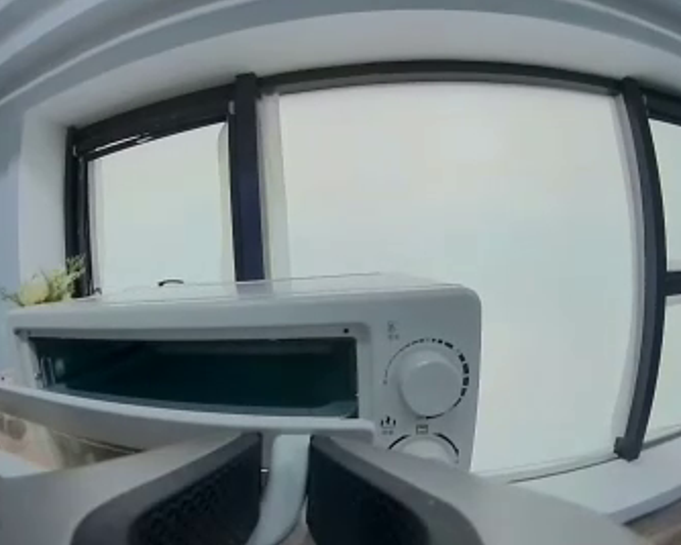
What depth would a depth sensor at the camera report for the spot at pixel (278, 243) in cm?
112.2
Give the pixel coordinates of a handle.
(276, 484)
Is the spot at pixel (227, 458) nearer to the point the photo was taken from than the spot at pixel (351, 207)?
Yep.
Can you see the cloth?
Nope.
